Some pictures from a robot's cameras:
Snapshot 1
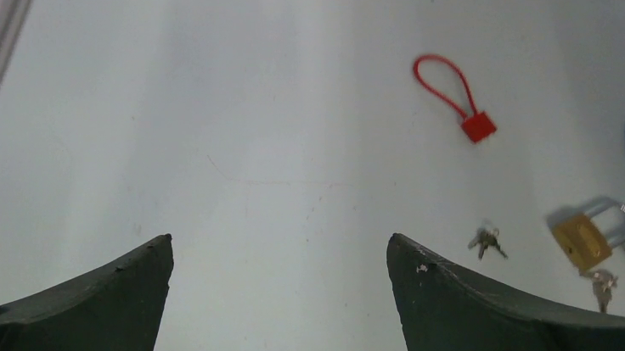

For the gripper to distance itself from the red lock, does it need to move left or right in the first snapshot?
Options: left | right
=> left
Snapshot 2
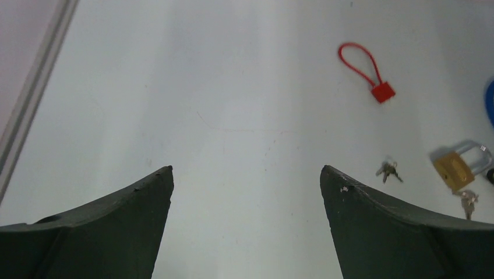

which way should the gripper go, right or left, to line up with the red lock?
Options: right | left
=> right
